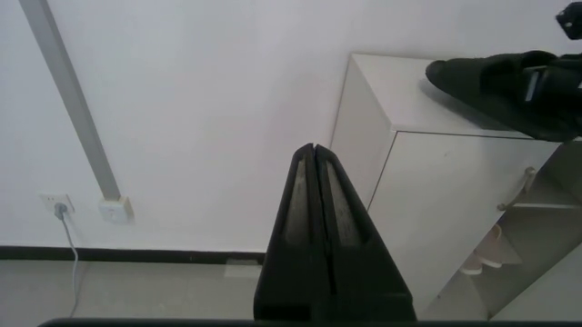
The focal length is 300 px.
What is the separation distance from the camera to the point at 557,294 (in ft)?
1.676

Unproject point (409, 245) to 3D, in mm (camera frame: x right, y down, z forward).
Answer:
(166, 111, 412)

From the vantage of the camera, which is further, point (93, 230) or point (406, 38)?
point (93, 230)

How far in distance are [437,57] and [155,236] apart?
0.686 meters

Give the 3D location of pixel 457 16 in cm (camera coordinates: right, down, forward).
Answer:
(24.8, -21.9, 43.8)

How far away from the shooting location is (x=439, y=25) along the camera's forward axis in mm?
443

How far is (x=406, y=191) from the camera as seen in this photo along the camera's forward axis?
33.7 cm

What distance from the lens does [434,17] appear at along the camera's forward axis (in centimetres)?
43.7

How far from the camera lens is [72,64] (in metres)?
0.454

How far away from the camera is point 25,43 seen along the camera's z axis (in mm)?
431

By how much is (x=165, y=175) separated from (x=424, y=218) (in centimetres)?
46.7

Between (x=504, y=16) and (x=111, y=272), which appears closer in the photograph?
(x=504, y=16)

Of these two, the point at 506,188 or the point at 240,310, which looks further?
the point at 240,310

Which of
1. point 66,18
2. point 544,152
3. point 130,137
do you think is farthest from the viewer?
point 130,137

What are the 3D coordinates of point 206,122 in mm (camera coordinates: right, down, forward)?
(-144, -76, 519)

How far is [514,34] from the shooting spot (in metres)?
0.458

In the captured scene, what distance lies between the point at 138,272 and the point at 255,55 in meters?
0.607

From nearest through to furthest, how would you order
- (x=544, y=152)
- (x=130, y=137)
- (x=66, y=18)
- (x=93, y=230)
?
(x=544, y=152) → (x=66, y=18) → (x=130, y=137) → (x=93, y=230)

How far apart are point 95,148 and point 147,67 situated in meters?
0.191

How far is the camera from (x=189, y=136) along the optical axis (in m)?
0.536

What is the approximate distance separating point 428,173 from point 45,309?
84.0 cm

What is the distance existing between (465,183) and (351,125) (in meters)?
0.162

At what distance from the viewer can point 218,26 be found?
0.429 metres
